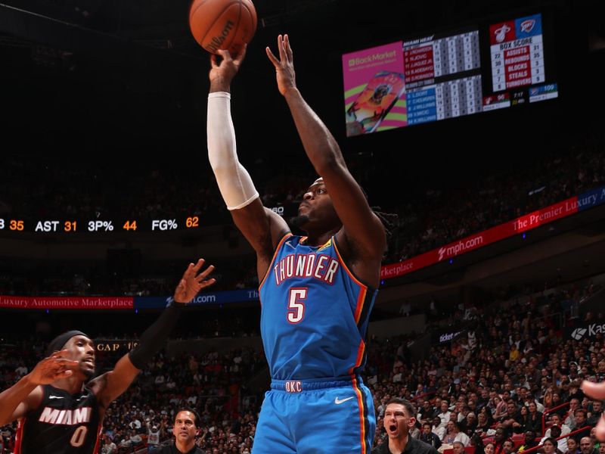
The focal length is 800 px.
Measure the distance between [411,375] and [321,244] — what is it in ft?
53.7

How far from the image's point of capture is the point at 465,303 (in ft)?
80.5

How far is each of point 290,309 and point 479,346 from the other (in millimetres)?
16465

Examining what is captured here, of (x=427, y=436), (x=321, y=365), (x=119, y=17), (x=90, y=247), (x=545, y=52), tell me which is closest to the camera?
(x=321, y=365)

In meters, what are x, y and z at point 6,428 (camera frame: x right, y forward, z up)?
(-7.07, 19.17, -4.81)

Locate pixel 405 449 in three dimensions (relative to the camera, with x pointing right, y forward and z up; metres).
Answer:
(0.78, 6.05, -1.68)

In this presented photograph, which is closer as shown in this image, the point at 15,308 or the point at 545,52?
the point at 545,52

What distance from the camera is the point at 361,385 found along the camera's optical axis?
3312 millimetres

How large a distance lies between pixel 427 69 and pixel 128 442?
1224 centimetres

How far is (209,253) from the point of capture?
3153cm

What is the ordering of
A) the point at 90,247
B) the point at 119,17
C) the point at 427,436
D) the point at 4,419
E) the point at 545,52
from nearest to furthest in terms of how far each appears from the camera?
1. the point at 4,419
2. the point at 427,436
3. the point at 545,52
4. the point at 119,17
5. the point at 90,247

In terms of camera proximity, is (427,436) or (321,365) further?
(427,436)

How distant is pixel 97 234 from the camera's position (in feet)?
97.8

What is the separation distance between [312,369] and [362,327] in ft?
1.06

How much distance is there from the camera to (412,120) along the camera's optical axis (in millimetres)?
21188

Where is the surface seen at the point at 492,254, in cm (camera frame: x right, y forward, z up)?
(530, 2239, -77)

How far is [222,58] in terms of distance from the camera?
3.74 m

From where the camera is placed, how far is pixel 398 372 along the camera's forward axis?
20797mm

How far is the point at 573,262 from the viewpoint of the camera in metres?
22.3

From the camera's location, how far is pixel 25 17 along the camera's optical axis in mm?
23438

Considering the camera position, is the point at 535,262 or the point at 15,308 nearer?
the point at 535,262

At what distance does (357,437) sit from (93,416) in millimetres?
1825

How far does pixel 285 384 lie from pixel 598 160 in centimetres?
1812
